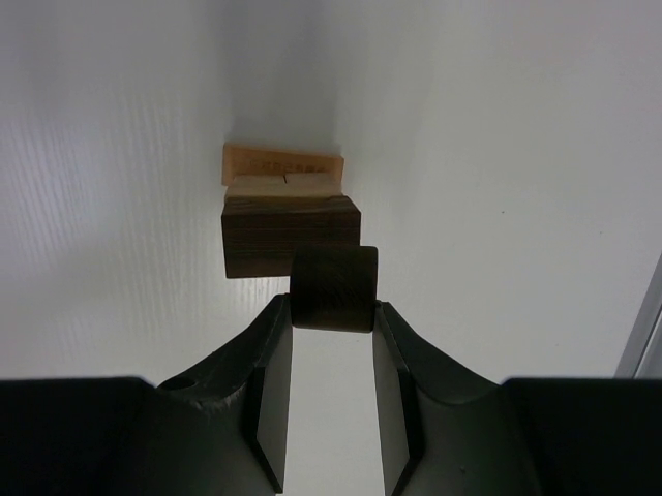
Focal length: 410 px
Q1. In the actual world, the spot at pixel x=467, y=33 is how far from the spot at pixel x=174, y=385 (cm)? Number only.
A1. 26.8

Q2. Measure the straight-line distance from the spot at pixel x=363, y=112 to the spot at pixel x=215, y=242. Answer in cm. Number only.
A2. 13.1

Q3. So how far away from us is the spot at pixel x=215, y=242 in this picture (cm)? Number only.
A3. 27.7

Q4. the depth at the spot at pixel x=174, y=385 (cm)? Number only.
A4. 7.4

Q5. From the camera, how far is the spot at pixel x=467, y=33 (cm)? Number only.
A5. 25.5

